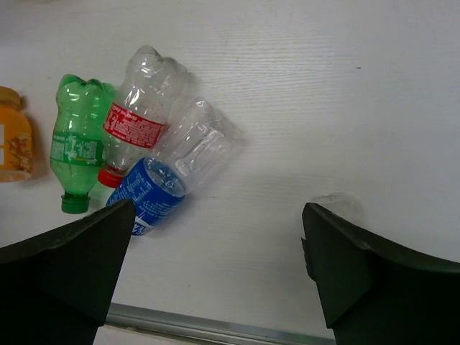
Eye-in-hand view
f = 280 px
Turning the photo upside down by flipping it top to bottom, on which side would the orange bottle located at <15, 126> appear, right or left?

left

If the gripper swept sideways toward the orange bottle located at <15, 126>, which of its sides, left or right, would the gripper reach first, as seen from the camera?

right

